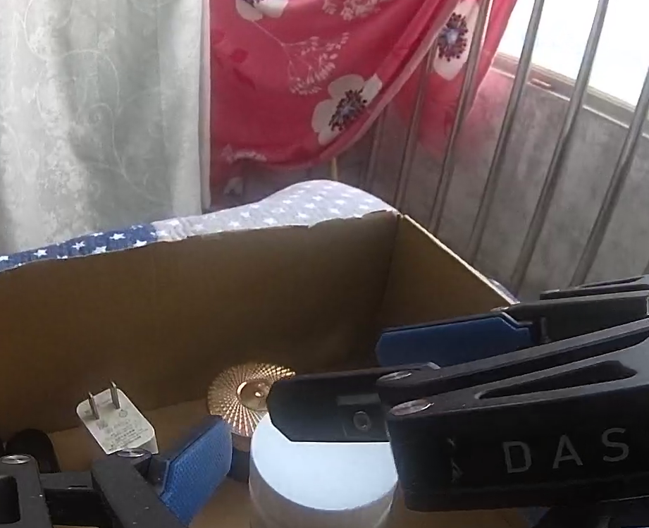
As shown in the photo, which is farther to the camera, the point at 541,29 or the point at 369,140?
the point at 369,140

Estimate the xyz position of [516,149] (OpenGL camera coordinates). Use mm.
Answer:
(431, 263, -1115)

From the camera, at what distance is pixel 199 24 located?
91.3 cm

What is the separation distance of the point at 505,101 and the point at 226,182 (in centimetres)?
72.8

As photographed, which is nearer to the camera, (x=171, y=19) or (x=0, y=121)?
(x=0, y=121)

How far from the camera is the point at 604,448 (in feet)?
0.223

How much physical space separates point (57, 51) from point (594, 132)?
995 mm

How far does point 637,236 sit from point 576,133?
0.807 ft

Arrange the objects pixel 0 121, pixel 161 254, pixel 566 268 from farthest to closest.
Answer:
pixel 566 268 → pixel 0 121 → pixel 161 254

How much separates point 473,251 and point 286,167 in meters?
0.517

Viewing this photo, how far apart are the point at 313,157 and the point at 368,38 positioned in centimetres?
32.8

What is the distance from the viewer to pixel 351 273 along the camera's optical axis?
32.4cm

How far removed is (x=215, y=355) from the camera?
1.061 feet

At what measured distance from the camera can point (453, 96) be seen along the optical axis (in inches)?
47.03

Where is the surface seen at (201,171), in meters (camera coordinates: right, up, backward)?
(-0.263, 0.198, -1.091)

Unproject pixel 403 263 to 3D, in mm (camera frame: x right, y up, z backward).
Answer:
(50, 1, -332)

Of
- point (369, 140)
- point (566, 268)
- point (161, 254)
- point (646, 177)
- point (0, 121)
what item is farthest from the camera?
point (369, 140)

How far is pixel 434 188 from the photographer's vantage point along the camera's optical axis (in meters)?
1.327

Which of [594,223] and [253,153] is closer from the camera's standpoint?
[594,223]

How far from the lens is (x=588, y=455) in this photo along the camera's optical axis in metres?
0.070

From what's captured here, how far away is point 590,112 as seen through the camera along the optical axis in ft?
3.050

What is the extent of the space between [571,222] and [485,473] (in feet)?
3.569

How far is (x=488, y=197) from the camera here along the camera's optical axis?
1206mm
